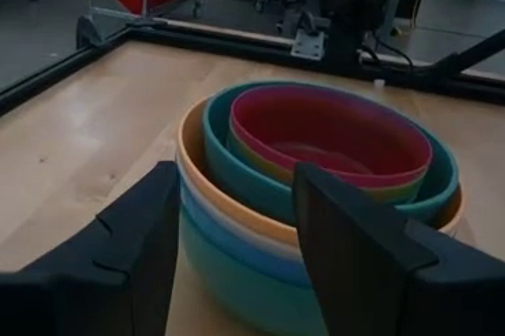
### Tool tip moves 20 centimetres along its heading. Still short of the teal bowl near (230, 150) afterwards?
no

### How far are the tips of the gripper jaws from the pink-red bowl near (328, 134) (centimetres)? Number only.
23.7

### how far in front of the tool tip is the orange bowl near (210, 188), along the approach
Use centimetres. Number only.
10.2

